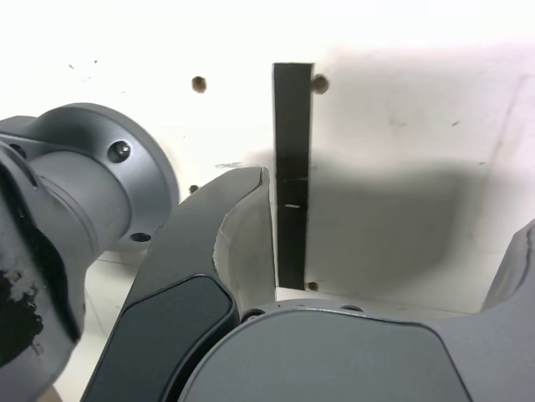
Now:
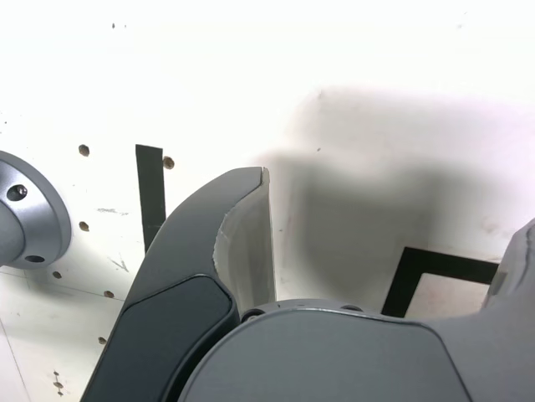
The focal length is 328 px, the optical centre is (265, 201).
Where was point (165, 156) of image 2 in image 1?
[316, 74]
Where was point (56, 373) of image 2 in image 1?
hidden
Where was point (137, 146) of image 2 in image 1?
[275, 65]
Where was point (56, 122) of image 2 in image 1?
[161, 50]
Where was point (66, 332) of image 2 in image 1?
hidden
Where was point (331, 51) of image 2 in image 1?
out of view
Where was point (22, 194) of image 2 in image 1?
[123, 154]
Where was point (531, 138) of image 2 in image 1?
out of view
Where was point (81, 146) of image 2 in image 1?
[195, 80]
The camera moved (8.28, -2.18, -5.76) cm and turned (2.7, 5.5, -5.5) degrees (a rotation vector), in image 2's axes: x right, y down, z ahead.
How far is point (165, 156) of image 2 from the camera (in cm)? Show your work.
In image 1: (316, 74)
Lens distortion: small
Corrected for the turn = (316, 74) rotated by (-2.7, -5.5, 5.5) degrees = (294, 97)
Shift in x = 294 - 165 = 129 px
Pixels from centre = 294 - 265 = 29 px
Depth = (focal length · move right - pixels from centre · move ahead) / shift = (328 · 8.28 - 29 · (-5.76)) / 129 = (2715.84 - (-167.04)) / 129 = 2882.88 / 129 = 22.3 cm
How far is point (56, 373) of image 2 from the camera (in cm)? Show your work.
In image 1: hidden, so can't triangulate
Depth by eye ≈ 36.5 cm
